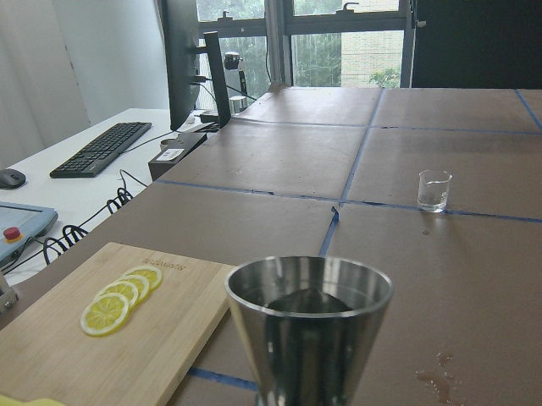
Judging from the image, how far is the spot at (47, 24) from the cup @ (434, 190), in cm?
approx. 217.6 cm
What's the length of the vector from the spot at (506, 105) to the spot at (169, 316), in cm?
approx. 108.7 cm
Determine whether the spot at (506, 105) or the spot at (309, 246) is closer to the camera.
the spot at (309, 246)
